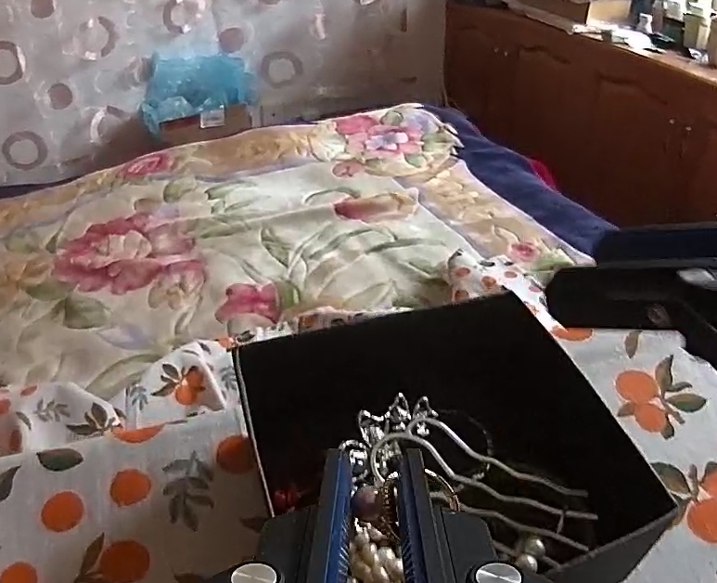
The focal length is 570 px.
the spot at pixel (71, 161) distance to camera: 1.777 m.
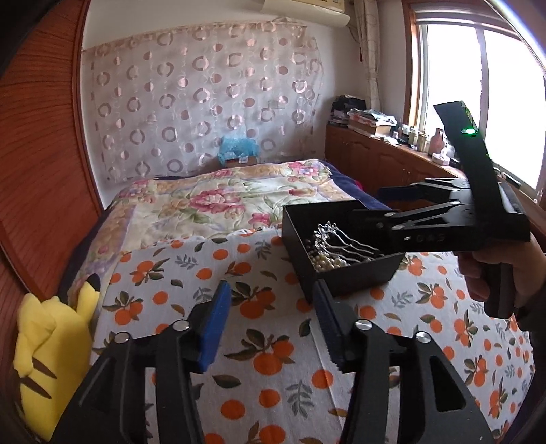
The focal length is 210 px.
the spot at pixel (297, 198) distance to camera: 1.057 m.
